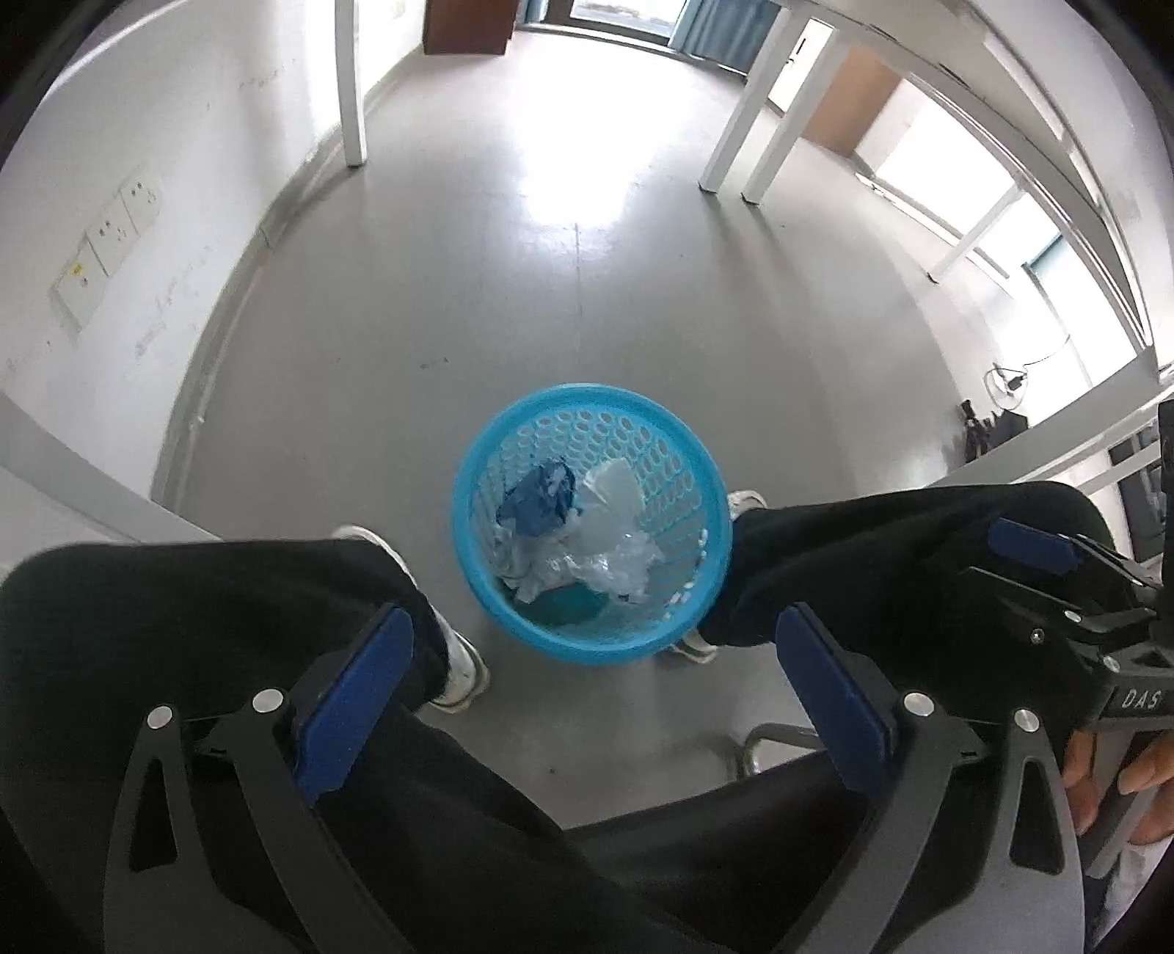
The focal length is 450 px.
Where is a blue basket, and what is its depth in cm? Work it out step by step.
Location: (591, 412)
Edges: (450, 524), (731, 524)
Span in the image = 731 - 450 = 281 px
Actual span ≈ 26.6 cm
Distance = focal length · actual span / span in the image = 450 · 26.6 / 281 = 42.6 cm
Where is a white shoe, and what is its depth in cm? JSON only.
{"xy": [459, 661], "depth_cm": 48.2}
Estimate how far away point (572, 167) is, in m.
1.013
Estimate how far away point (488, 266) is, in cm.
81.1
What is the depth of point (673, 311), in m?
0.866
